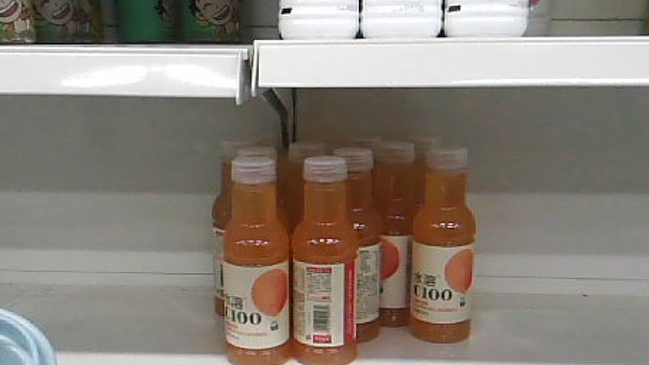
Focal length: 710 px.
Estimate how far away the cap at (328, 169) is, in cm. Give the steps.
Real size ≈ 3.8 cm
Endpoints: (303, 169), (346, 169)
Apparent size = 346 - 303 = 43 px
Depth = focal length · real size / apparent size = 710 · 3.8 / 43 = 62.7 cm
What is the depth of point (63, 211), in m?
0.89
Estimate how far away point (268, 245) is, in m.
0.64
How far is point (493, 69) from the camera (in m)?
0.46
